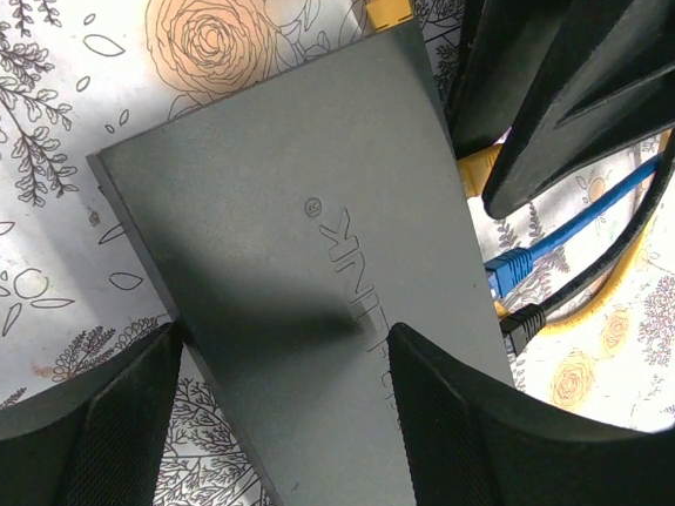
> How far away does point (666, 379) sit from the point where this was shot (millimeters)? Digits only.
324
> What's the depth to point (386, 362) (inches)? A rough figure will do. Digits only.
6
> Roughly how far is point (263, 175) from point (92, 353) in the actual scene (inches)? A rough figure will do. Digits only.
3
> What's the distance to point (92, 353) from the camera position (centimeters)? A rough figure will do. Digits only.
14
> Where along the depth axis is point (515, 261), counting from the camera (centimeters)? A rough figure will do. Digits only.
21
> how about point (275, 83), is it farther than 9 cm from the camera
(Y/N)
Y
